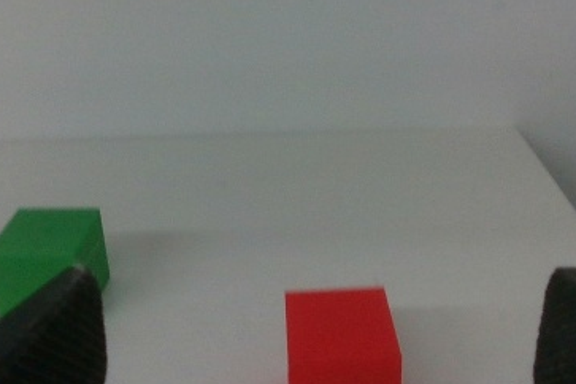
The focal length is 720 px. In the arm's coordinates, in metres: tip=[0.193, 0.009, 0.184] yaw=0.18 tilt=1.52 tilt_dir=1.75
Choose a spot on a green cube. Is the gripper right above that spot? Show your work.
Green cube: at (48, 257)
Where the gripper would land: below the picture
Error right in the picture: about -0.133 m
Error up in the picture: about 0.234 m
Picture right, in the arm's axes = (cos(yaw), sin(yaw)) = (cos(0.18), sin(0.18)) = (0.984, 0.179)
Picture up, in the arm's axes = (-sin(yaw), cos(yaw)) = (-0.179, 0.984)
Move = error right * picture right + error up * picture up = -0.133 * (0.984, 0.179) + 0.234 * (-0.179, 0.984) = (-0.173, 0.206) m
Goal = tip + move = (0.193, 0.009) + (-0.173, 0.206) = (0.020, 0.215) m
Length of the move = sqrt((-0.173)^2 + 0.206^2) = 0.269 m
Lined up (within 0.02 m)? 0.269 >= 0.02, so no
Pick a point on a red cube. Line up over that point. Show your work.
Red cube: at (341, 346)
Where the gripper would land: below the picture
Error right in the picture: about 0.019 m
Error up in the picture: about 0.157 m
Picture right, in the arm's axes = (cos(yaw), sin(yaw)) = (cos(0.18), sin(0.18)) = (0.984, 0.179)
Picture up, in the arm's axes = (-sin(yaw), cos(yaw)) = (-0.179, 0.984)
Move = error right * picture right + error up * picture up = 0.019 * (0.984, 0.179) + 0.157 * (-0.179, 0.984) = (-0.009, 0.158) m
Goal = tip + move = (0.193, 0.009) + (-0.009, 0.158) = (0.184, 0.167) m
Length of the move = sqrt((-0.009)^2 + 0.158^2) = 0.158 m
Already lined up (within 0.02 m)? 0.158 >= 0.02, so no
